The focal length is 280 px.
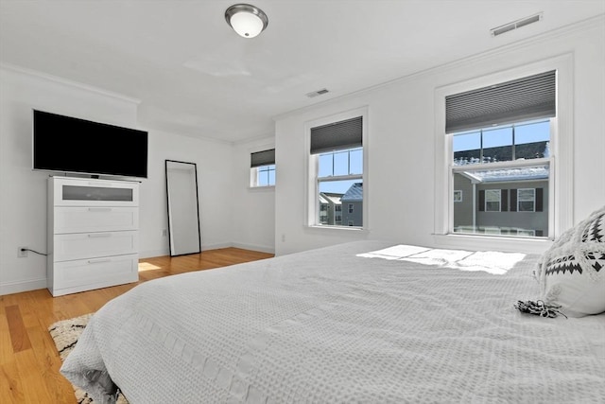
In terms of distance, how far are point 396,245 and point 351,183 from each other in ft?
6.37

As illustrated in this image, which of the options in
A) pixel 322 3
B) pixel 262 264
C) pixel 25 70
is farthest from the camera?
pixel 25 70

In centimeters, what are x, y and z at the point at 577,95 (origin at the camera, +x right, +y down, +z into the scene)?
(230, -89, 236)

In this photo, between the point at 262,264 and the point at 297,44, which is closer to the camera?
the point at 262,264

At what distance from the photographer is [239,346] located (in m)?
0.66

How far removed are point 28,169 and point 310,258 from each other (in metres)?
3.58

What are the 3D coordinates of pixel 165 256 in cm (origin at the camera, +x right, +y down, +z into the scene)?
(-253, 102, 523)

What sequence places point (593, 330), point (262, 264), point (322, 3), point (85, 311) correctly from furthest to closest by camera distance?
point (85, 311) → point (322, 3) → point (262, 264) → point (593, 330)

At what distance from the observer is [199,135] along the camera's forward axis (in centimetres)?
577

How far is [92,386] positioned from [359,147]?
3.50 m

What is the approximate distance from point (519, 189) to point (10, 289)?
17.7 feet

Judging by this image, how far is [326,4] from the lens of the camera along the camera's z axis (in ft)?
6.87

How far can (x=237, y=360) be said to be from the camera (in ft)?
2.08

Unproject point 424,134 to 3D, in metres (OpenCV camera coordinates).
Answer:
(1.37, -0.75, 3.15)

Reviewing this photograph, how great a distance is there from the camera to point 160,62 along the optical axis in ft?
9.58

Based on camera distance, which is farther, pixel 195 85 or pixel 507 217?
pixel 195 85

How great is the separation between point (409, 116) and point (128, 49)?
2.99 metres

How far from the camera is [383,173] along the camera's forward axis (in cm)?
349

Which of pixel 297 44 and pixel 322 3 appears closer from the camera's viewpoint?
pixel 322 3

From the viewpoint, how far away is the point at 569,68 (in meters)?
2.40

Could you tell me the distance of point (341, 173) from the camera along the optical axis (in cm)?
414

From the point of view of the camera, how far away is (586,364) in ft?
1.76

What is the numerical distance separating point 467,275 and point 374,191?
2368mm
